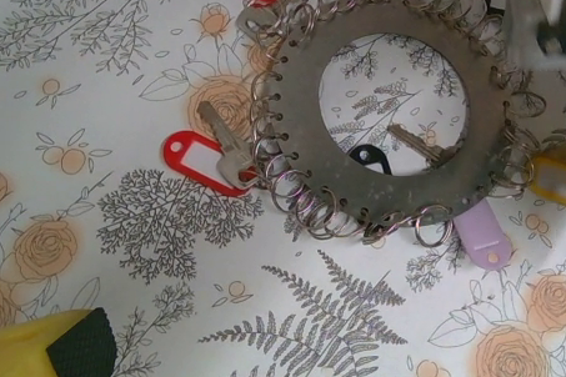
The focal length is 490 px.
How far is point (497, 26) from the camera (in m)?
0.30
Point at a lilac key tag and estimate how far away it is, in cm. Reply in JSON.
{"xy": [486, 234], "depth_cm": 24.9}
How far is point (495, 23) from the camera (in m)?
0.30
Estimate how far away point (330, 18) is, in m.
0.28
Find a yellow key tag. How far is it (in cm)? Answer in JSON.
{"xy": [557, 186], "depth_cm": 27.0}
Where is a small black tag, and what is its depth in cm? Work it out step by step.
Position in the image: (370, 157)
Edges: (351, 149), (387, 163)
Size in the image = sqrt((387 - 351)^2 + (163 - 149)^2) = 39 px
Actual size ≈ 2.1 cm
Depth = focal length * actual size / size in the image = 490 * 2.1 / 39 = 26.4 cm
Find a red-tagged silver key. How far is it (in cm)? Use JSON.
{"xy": [195, 159], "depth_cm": 24.6}
